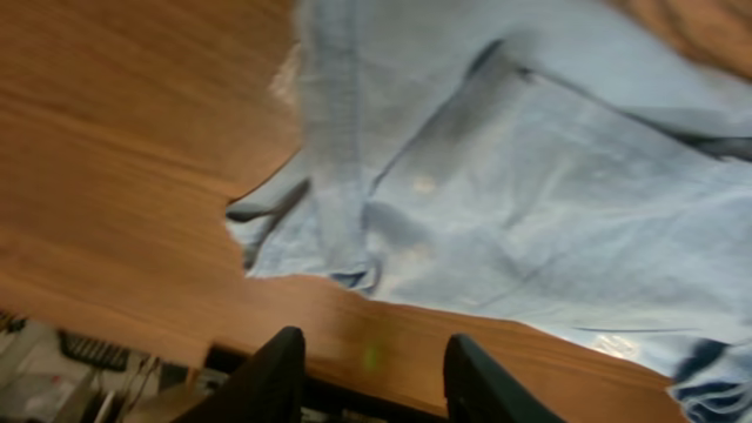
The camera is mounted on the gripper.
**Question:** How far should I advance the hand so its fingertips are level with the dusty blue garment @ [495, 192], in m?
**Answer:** 0.093 metres

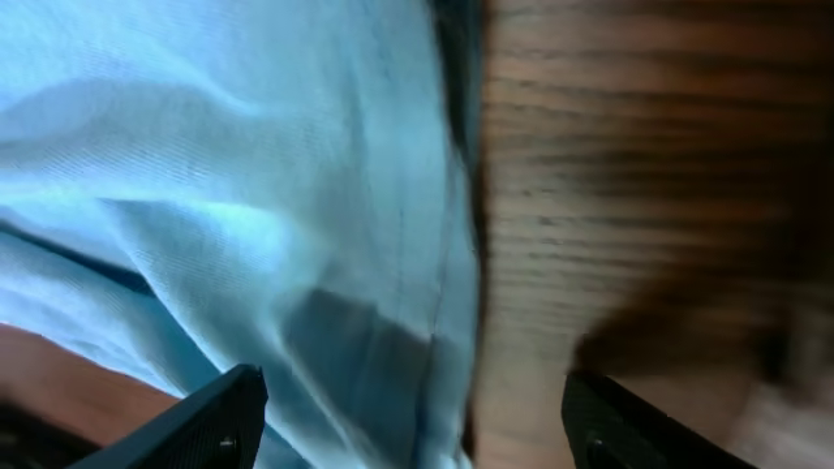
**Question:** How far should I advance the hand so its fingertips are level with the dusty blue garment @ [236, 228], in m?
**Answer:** 0.024 metres

